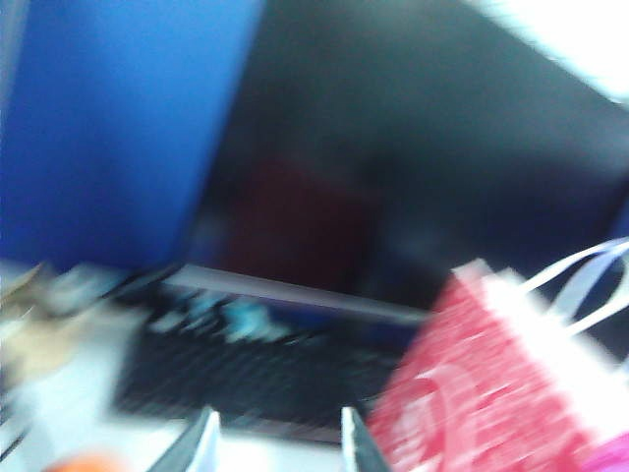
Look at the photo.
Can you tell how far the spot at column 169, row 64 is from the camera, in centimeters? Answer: 56.7
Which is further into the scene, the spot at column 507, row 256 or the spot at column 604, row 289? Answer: spot at column 604, row 289
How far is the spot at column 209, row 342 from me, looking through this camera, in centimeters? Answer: 54.7
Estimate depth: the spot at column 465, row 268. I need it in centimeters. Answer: 58.5
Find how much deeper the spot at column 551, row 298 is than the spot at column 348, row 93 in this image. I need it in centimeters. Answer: 23.9
